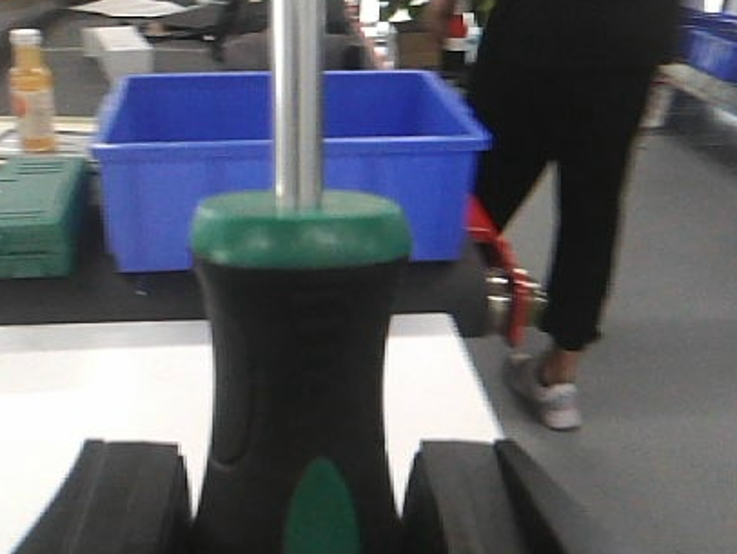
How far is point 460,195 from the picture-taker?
43.47 inches

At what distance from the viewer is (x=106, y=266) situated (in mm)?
1116

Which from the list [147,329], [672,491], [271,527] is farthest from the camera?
[672,491]

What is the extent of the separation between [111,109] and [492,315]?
553 mm

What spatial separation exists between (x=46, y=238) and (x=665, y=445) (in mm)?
1560

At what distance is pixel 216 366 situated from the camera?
11.0 centimetres

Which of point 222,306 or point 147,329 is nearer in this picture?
point 222,306

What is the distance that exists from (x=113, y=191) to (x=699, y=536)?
1391 millimetres

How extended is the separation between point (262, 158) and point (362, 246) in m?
0.959

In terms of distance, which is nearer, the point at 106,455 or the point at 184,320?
the point at 106,455

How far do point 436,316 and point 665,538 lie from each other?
1.002 meters

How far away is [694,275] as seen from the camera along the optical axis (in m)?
2.947

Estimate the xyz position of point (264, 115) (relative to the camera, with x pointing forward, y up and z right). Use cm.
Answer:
(136.0, 24.7, -15.9)

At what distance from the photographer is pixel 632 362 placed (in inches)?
96.30

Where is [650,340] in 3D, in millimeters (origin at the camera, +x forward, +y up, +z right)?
(2550, -175, 771)

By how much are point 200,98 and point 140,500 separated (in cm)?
128.7

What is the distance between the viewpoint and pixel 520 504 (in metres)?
0.098

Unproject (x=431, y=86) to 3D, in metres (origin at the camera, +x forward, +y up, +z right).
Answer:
(1.300, 0.274, 0.089)

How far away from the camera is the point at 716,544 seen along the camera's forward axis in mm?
1837

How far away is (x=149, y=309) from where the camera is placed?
1.078 metres

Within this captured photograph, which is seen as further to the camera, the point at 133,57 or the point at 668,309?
the point at 668,309

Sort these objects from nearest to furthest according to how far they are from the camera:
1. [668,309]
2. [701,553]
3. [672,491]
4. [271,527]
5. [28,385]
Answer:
[271,527]
[28,385]
[701,553]
[672,491]
[668,309]

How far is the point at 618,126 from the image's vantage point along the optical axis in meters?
1.801
